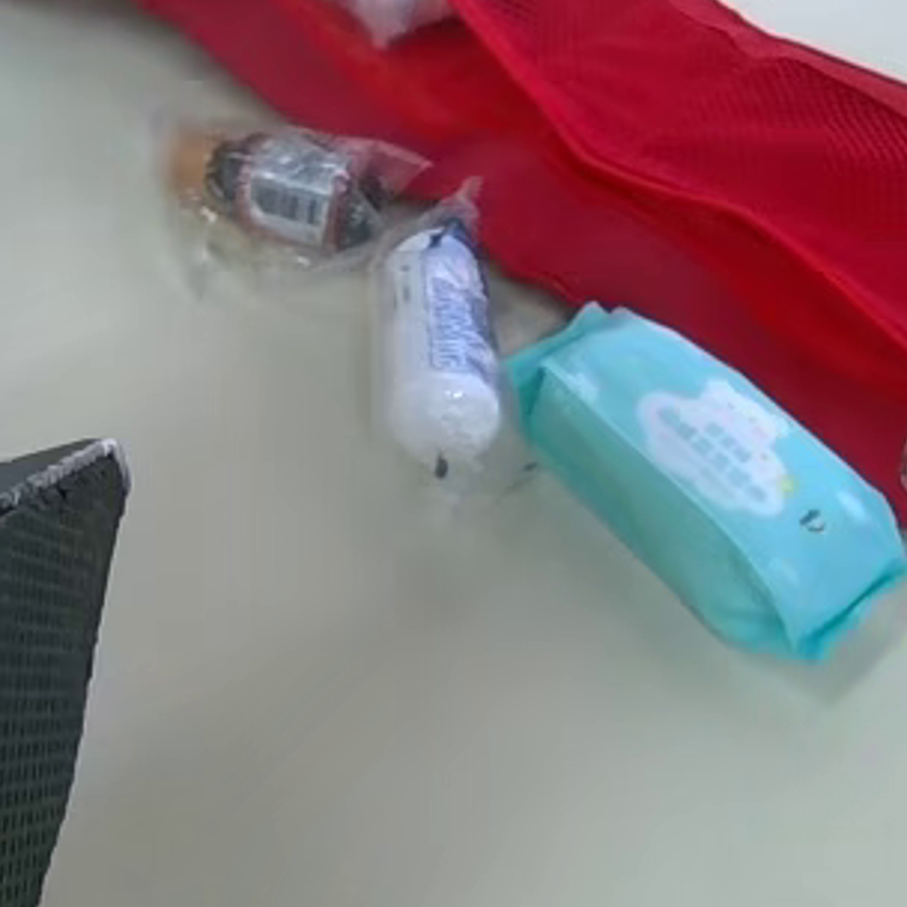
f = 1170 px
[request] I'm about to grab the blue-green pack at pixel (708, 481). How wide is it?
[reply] 4.8 cm
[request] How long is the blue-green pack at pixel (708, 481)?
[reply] 9.7 cm
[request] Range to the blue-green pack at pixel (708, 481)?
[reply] 25.9 cm
